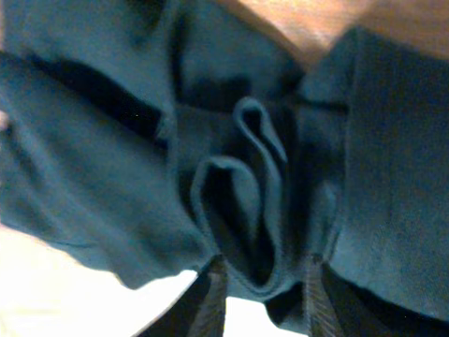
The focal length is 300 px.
Operator: Work out where to send the fingers, relative to themselves, to reach the black garment seen at (379,163). Give it in centimetres. Leave out the unit. Use signs: + is right and down and forward.
Robot: (5, -2, 5)
